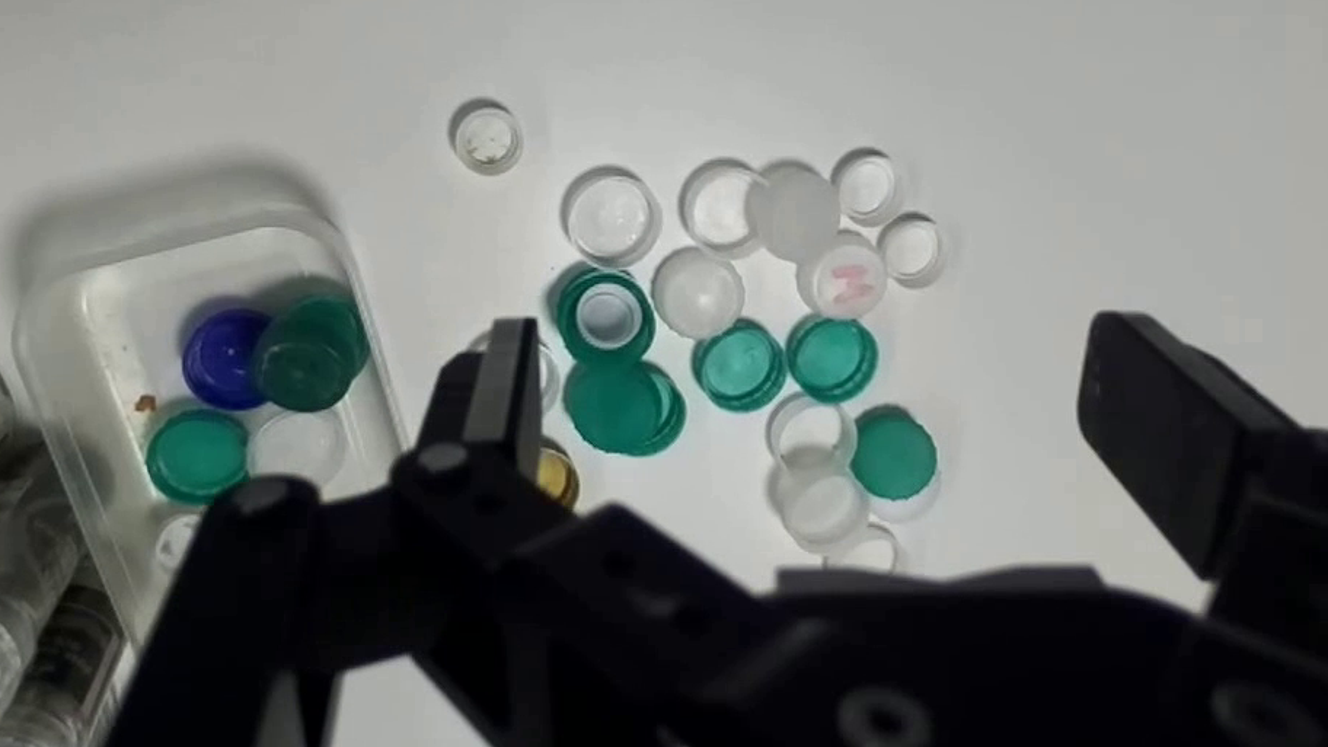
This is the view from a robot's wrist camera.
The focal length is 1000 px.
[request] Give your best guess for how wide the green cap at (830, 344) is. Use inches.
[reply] 1.6
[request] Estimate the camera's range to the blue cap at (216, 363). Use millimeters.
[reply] 389
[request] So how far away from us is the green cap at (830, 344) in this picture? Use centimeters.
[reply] 45.8
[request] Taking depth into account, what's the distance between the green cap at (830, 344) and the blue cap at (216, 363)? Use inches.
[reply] 10.4
